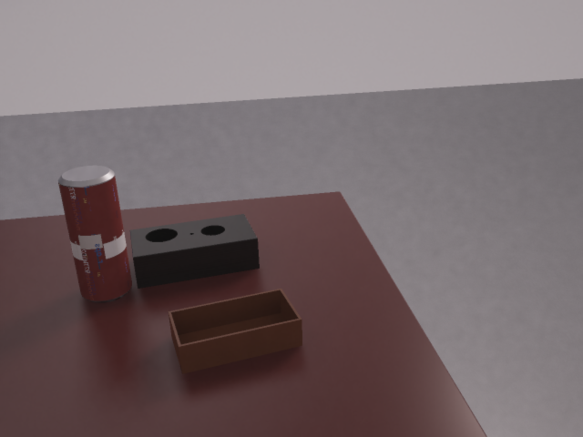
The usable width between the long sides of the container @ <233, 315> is 5.3 cm.
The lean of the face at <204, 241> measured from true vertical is 89 deg.
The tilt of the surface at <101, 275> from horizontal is 90 deg.
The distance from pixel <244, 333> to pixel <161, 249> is 17.3 cm.
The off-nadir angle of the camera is 66 deg.
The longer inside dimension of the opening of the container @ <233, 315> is 10.5 cm.
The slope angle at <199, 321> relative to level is 90 deg.
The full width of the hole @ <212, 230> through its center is 2.8 cm.
